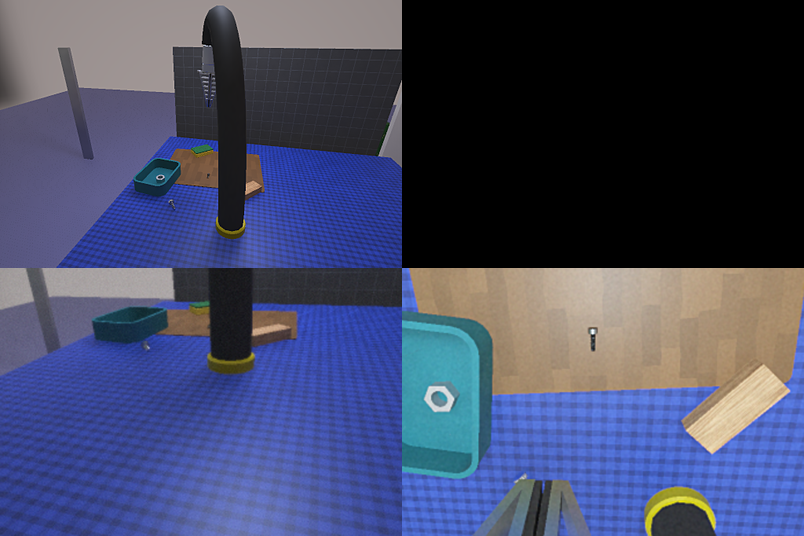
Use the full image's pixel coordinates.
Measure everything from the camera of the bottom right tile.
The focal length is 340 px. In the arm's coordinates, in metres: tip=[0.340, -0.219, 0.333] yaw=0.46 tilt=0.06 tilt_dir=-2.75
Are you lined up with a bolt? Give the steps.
Bolt: at (592, 333)
Where the gripper would land: (588, 320)
Gap right in the image: about 0.006 m
Gap up in the image: about -0.012 m
Image right, in the arm's axes = (cos(yaw), sin(yaw)) = (cos(0.46), sin(0.46)) = (0.896, 0.444)
Image up, in the arm's axes = (-sin(yaw), cos(yaw)) = (-0.444, 0.896)
Move = gap right * image right + gap up * image up = 0.006 * (0.896, 0.444) + (-0.012) * (-0.444, 0.896) = (0.011, -0.008) m
Target = tip + move = (0.340, -0.219) + (0.011, -0.008) = (0.351, -0.227) m
Distance to move = sqrt(0.011^2 + (-0.008)^2) = 0.014 m
Lined up (within 0.02 m)? 0.014 < 0.02, so yes
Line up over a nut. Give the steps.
Nut: at (437, 400)
Where the gripper would land: (588, 320)
Gap right in the image: about -0.180 m
Gap up in the image: about -0.102 m
Image right, in the arm's axes = (cos(yaw), sin(yaw)) = (cos(0.46), sin(0.46)) = (0.896, 0.444)
Image up, in the arm's axes = (-sin(yaw), cos(yaw)) = (-0.444, 0.896)
Move = gap right * image right + gap up * image up = -0.180 * (0.896, 0.444) + (-0.102) * (-0.444, 0.896) = (-0.116, -0.171) m
Target = tip + move = (0.340, -0.219) + (-0.116, -0.171) = (0.224, -0.390) m
Distance to move = sqrt((-0.116)^2 + (-0.171)^2) = 0.207 m
Lined up already (within 0.02 m)? 0.207 >= 0.02, so no
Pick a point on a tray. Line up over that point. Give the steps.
Tray: at (405, 383)
Where the gripper would land: (588, 320)
Gap right in the image: about -0.220 m
Gap up in the image: about -0.084 m
Image right, in the arm's axes = (cos(yaw), sin(yaw)) = (cos(0.46), sin(0.46)) = (0.896, 0.444)
Image up, in the arm's axes = (-sin(yaw), cos(yaw)) = (-0.444, 0.896)
Move = gap right * image right + gap up * image up = -0.220 * (0.896, 0.444) + (-0.084) * (-0.444, 0.896) = (-0.160, -0.173) m
Target = tip + move = (0.340, -0.219) + (-0.160, -0.173) = (0.180, -0.392) m
Distance to move = sqrt((-0.160)^2 + (-0.173)^2) = 0.236 m
Lined up already (within 0.02 m)? 0.236 >= 0.02, so no
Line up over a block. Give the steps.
Block: at (735, 405)
Where the gripper would land: (588, 320)
Gap right in the image: about 0.167 m
Gap up in the image: about -0.083 m
Image right, in the arm's axes = (cos(yaw), sin(yaw)) = (cos(0.46), sin(0.46)) = (0.896, 0.444)
Image up, in the arm's axes = (-sin(yaw), cos(yaw)) = (-0.444, 0.896)
Move = gap right * image right + gap up * image up = 0.167 * (0.896, 0.444) + (-0.083) * (-0.444, 0.896) = (0.186, 0.000) m
Target = tip + move = (0.340, -0.219) + (0.186, 0.000) = (0.526, -0.219) m
Distance to move = sqrt(0.186^2 + 0.000^2) = 0.186 m
Lined up already (within 0.02 m)? 0.186 >= 0.02, so no
